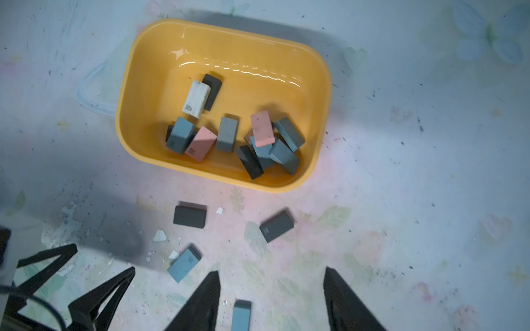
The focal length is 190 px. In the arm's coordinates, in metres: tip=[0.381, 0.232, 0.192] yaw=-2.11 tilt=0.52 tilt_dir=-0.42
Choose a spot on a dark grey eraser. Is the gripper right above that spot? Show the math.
Dark grey eraser: pixel (280, 223)
Where the gripper would land: (276, 215)
Offset right in the picture ≈ 0.006 m
Offset up in the picture ≈ -0.009 m
Picture right, in the arm's axes = (cos(yaw), sin(yaw)) = (cos(-2.11), sin(-2.11)) = (-0.513, -0.858)
Picture up, in the arm's axes = (-sin(yaw), cos(yaw)) = (0.858, -0.513)
Move = offset right × picture right + offset up × picture up = 0.006 × (-0.513, -0.858) + (-0.009) × (0.858, -0.513) = (-0.011, -0.001) m
Goal = tip + move = (0.381, 0.232) + (-0.011, -0.001) = (0.370, 0.231) m
Distance to move = √((-0.011)² + (-0.001)²) = 0.011 m
Lined up (within 0.02 m)? 0.011 < 0.02, so yes
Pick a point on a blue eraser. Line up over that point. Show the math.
Blue eraser: pixel (262, 151)
Where the gripper would land: (276, 215)
Offset right in the picture ≈ -0.019 m
Offset up in the picture ≈ 0.084 m
Picture right, in the arm's axes = (cos(yaw), sin(yaw)) = (cos(-2.11), sin(-2.11)) = (-0.513, -0.858)
Picture up, in the arm's axes = (-sin(yaw), cos(yaw)) = (0.858, -0.513)
Move = offset right × picture right + offset up × picture up = -0.019 × (-0.513, -0.858) + 0.084 × (0.858, -0.513) = (0.082, -0.027) m
Goal = tip + move = (0.381, 0.232) + (0.082, -0.027) = (0.463, 0.205) m
Distance to move = √(0.082² + (-0.027)²) = 0.086 m
Already lined up (within 0.02 m)? 0.086 ≥ 0.02, so no
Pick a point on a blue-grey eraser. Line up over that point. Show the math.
Blue-grey eraser: pixel (289, 133)
Where the gripper would land: (276, 215)
Offset right in the picture ≈ 0.018 m
Offset up in the picture ≈ 0.108 m
Picture right, in the arm's axes = (cos(yaw), sin(yaw)) = (cos(-2.11), sin(-2.11)) = (-0.513, -0.858)
Picture up, in the arm's axes = (-sin(yaw), cos(yaw)) = (0.858, -0.513)
Move = offset right × picture right + offset up × picture up = 0.018 × (-0.513, -0.858) + 0.108 × (0.858, -0.513) = (0.083, -0.071) m
Goal = tip + move = (0.381, 0.232) + (0.083, -0.071) = (0.464, 0.161) m
Distance to move = √(0.083² + (-0.071)²) = 0.109 m
Already lined up (within 0.02 m)? 0.109 ≥ 0.02, so no
